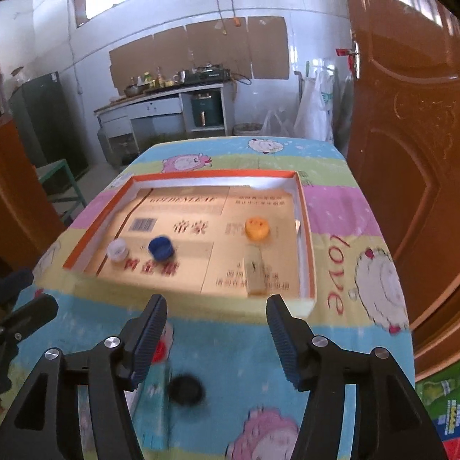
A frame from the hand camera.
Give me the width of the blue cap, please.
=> 2.8cm.
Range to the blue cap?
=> 26.2cm.
